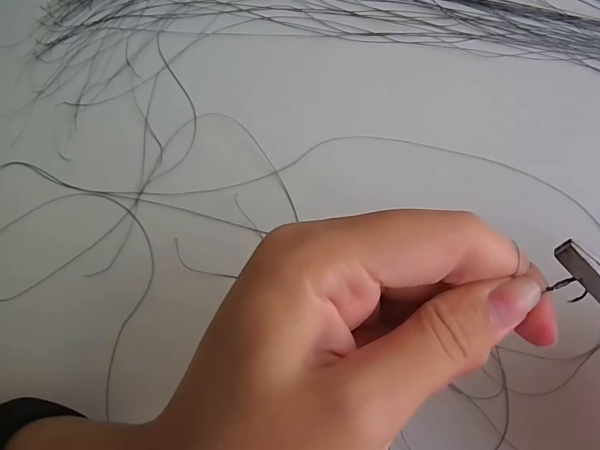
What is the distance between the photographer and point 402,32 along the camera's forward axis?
0.633 feet

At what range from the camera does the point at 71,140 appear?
21.4 cm

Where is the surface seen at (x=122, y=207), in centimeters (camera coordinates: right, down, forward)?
(-8.6, -0.9, 19.8)

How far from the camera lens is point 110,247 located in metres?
0.19

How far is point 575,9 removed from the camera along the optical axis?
0.18 meters

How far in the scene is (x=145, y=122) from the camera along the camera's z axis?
0.21 meters

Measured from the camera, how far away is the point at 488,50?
183mm

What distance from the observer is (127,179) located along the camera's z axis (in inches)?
7.90

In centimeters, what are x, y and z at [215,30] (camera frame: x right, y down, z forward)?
(-4.8, -10.0, 21.3)

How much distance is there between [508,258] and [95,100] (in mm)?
216

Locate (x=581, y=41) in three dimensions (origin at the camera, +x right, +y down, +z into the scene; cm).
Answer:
(13.6, -9.8, 17.6)

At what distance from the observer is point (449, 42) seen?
18.4cm

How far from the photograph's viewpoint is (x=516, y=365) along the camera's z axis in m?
0.15
